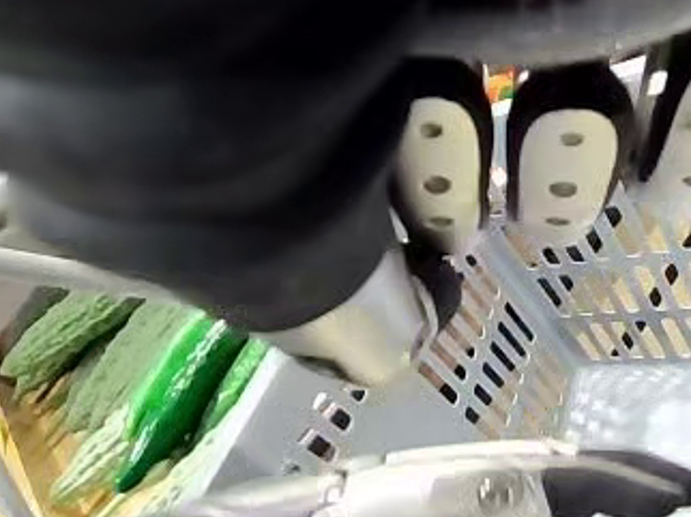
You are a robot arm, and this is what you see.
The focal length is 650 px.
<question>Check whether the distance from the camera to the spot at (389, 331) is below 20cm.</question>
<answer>Yes.</answer>
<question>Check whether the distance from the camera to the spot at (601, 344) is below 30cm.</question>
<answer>No.</answer>
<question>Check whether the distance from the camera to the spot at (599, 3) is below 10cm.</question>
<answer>Yes.</answer>
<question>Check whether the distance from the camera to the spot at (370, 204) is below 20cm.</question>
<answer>Yes.</answer>
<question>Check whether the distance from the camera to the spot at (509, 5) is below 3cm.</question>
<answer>No.</answer>
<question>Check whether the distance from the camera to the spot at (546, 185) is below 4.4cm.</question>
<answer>No.</answer>
